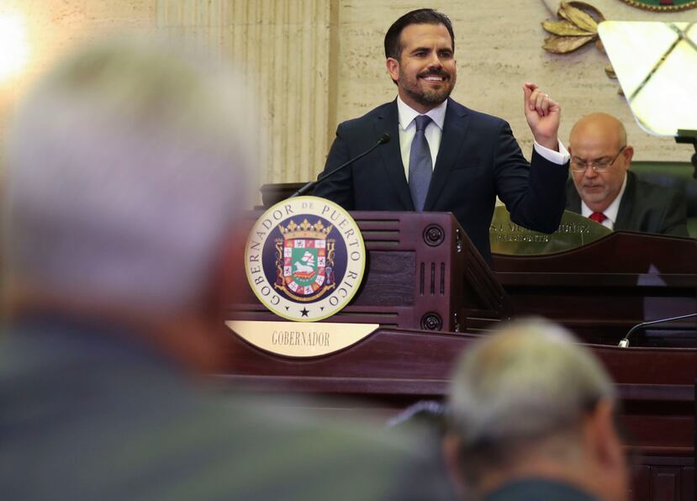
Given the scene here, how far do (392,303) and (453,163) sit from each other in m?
1.78

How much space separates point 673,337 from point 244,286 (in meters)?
3.40

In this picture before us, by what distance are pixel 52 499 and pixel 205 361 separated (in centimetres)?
20

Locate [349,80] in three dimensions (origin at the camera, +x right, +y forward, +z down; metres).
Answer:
(0.01, 14.66, -1.01)

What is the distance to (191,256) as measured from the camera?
4.45 feet

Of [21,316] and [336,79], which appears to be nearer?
[21,316]

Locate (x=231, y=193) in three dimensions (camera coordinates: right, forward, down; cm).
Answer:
(-7, 142, -3)

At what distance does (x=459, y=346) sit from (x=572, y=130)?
6.45 metres

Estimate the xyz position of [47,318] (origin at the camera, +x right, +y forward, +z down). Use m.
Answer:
(-0.16, 1.30, 0.04)

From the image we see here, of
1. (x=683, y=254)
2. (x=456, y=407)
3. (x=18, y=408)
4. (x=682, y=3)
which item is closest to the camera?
(x=18, y=408)

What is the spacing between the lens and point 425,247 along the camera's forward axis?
5.75 meters

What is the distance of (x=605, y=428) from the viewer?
6.45 ft

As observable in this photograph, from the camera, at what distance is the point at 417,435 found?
2117mm

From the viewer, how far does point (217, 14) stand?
14531 mm

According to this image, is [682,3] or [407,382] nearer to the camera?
[407,382]

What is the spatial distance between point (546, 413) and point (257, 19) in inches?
500

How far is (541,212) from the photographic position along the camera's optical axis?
6.93 m

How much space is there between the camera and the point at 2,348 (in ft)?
4.21

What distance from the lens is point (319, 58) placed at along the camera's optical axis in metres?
14.3

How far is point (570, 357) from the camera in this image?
1.96 metres

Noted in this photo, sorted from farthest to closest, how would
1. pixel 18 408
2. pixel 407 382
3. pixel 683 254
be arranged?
pixel 683 254 > pixel 407 382 > pixel 18 408

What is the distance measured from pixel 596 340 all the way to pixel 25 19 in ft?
22.7

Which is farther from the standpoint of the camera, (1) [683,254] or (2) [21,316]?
(1) [683,254]
